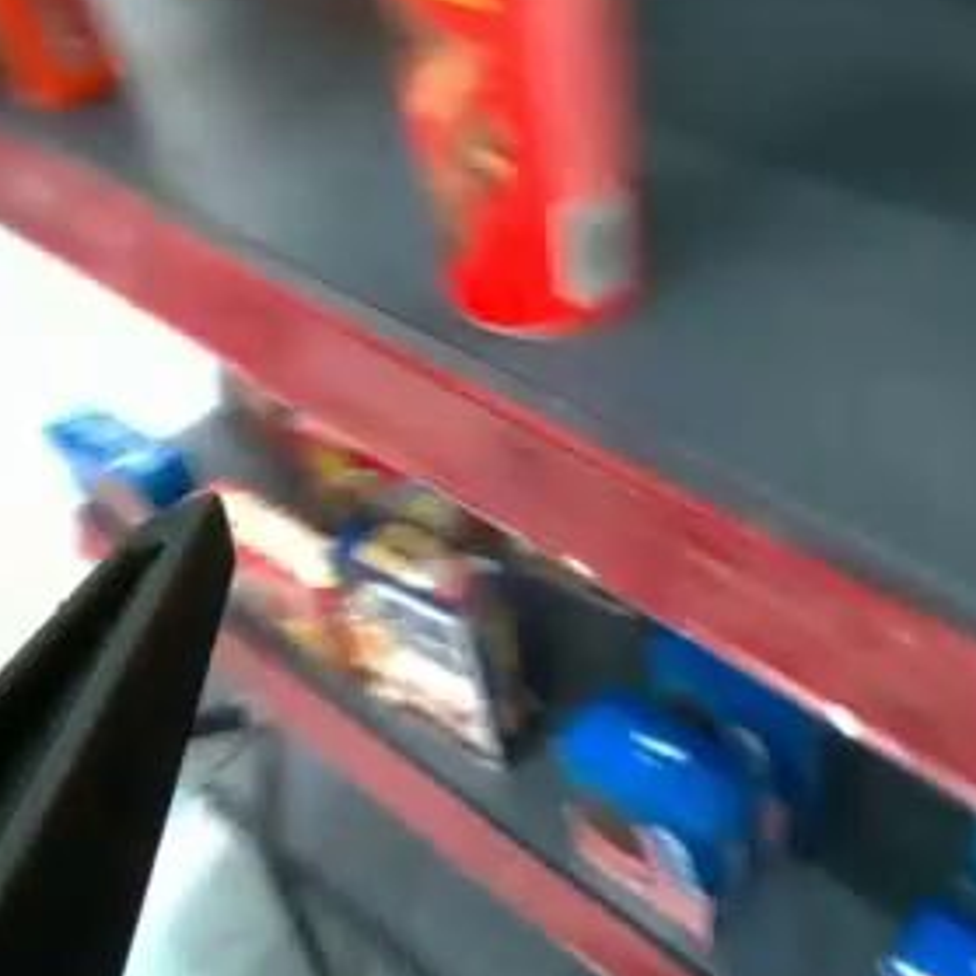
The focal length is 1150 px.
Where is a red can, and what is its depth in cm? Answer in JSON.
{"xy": [505, 8], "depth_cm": 28.3}
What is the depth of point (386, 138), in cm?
44.1
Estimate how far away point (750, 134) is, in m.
0.415
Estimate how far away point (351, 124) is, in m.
0.451
